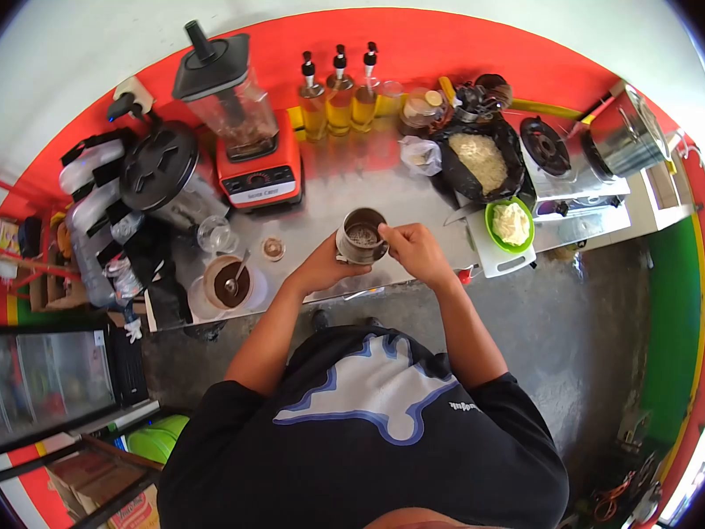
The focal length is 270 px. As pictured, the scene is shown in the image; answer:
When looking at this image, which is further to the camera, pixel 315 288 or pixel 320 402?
pixel 315 288

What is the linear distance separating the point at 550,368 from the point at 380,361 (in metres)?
1.708

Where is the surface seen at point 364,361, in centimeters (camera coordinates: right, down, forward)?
(1.7, 13.6, 36.3)

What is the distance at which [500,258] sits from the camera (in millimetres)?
695

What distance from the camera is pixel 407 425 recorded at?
0.229 m

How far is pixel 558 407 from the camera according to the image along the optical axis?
1.333 m

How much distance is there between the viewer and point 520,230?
0.627 m

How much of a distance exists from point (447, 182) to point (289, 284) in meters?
0.523

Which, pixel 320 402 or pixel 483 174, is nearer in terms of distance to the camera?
pixel 320 402

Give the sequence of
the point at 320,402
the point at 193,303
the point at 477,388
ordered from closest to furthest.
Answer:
the point at 320,402 < the point at 477,388 < the point at 193,303

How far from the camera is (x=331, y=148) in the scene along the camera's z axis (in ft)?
2.644

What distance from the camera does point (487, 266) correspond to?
0.688 m

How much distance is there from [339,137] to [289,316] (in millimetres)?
572

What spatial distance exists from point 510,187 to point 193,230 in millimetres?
834

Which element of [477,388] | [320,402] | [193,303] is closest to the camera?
[320,402]

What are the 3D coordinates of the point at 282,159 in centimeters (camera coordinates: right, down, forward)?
(-15.2, -22.9, 54.7)

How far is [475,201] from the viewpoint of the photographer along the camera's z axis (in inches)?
26.30

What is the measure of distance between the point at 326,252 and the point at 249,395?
26.8 centimetres

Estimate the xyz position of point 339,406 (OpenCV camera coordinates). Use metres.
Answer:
(-0.013, 0.147, 0.252)

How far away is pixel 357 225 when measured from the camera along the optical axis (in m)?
0.491

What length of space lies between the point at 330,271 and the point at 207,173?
39.6 centimetres

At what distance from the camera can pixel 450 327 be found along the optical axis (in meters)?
0.409
